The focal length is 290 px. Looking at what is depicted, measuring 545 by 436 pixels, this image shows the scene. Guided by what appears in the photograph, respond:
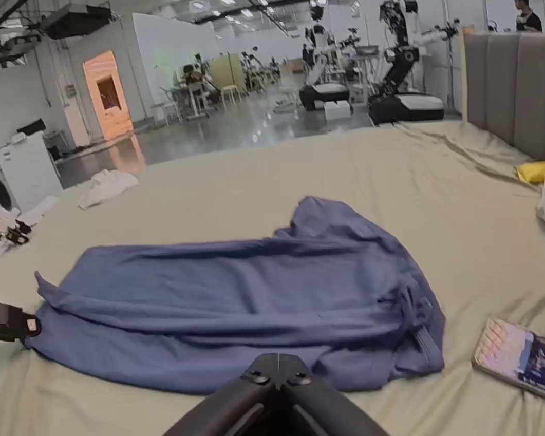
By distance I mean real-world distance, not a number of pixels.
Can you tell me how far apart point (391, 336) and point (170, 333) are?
0.903ft

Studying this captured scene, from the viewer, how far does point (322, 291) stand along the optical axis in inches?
14.80

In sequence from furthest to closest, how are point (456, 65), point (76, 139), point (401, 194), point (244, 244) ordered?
point (76, 139) > point (456, 65) > point (401, 194) > point (244, 244)

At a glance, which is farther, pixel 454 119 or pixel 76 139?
pixel 76 139

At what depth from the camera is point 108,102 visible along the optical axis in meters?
6.436

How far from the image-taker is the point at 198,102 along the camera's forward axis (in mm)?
6014

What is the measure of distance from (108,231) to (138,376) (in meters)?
0.480

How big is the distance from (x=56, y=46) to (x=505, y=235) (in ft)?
29.224

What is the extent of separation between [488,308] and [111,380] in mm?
481

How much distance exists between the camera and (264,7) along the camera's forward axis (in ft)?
19.778

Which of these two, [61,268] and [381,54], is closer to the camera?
[61,268]

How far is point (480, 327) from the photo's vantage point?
26.5cm

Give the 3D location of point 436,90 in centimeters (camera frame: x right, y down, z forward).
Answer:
(213.8, -169.5, 320.8)

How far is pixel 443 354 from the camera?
0.833ft

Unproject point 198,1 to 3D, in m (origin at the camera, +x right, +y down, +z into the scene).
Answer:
(-1.923, -5.533, 5.984)

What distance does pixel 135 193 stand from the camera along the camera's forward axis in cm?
88.5

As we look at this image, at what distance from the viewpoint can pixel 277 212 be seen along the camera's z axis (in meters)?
0.582

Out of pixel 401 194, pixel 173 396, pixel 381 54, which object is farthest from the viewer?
pixel 381 54

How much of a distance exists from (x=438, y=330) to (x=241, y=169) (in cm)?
70.1

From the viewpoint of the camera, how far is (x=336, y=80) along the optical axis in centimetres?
405.3

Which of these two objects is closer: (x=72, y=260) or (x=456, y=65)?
(x=72, y=260)

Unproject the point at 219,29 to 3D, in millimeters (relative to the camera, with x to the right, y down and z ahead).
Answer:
(-1348, -4749, 6294)

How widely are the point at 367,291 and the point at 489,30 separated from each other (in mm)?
2729
